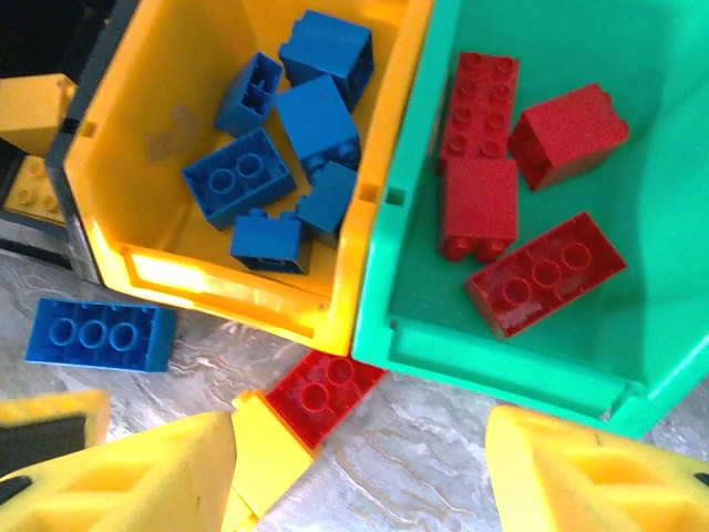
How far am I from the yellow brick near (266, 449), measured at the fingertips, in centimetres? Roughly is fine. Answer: 10 centimetres
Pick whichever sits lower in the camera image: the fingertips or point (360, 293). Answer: the fingertips
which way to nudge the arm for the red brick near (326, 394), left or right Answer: left
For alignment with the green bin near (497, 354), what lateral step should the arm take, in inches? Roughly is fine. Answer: right: 2 inches
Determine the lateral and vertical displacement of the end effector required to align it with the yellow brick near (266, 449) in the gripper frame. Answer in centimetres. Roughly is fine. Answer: left: 4 centimetres / down: 7 centimetres
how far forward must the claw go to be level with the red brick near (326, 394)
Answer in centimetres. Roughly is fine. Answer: 8 centimetres
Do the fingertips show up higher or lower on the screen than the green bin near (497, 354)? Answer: lower
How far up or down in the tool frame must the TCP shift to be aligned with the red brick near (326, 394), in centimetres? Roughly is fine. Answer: down: 6 centimetres
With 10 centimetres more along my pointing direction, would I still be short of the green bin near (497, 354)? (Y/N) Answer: N
